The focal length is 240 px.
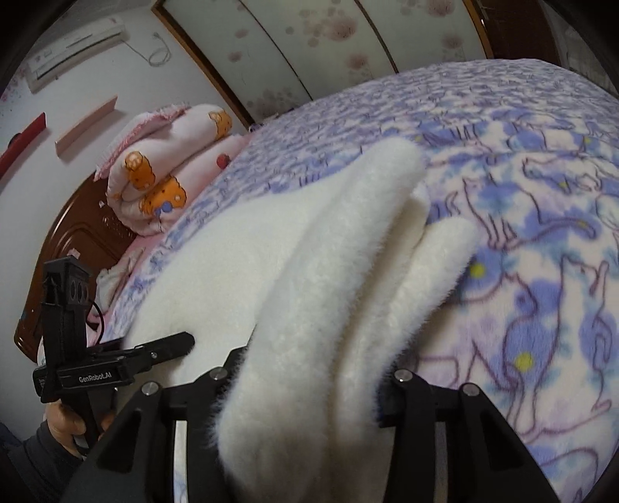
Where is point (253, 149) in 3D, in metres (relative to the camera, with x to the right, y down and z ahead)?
(-0.225, -0.462, 0.837)

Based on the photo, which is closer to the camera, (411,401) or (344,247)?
(411,401)

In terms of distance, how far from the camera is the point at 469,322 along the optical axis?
123 millimetres

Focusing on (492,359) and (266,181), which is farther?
(266,181)

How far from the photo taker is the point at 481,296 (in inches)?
4.93

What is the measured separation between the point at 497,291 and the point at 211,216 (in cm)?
54.8

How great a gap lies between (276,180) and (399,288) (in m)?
0.406

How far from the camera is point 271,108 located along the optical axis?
5.579 feet

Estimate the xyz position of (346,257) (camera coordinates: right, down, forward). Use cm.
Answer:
(1.3, -0.3, 8.2)

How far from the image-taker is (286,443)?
0.060 meters

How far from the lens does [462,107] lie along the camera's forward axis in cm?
29.6

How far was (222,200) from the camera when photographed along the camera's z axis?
1.807ft

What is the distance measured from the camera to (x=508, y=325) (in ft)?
0.340

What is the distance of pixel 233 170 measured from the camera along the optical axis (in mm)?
739

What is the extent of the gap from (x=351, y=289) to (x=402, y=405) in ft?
0.151

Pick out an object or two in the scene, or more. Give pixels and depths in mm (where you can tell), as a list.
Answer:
- rolled pink bear-print quilt [166, 166]: 724 mm
- brown headboard [65, 239]

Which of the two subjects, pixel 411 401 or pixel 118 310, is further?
pixel 118 310

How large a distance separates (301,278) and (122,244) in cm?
133.4
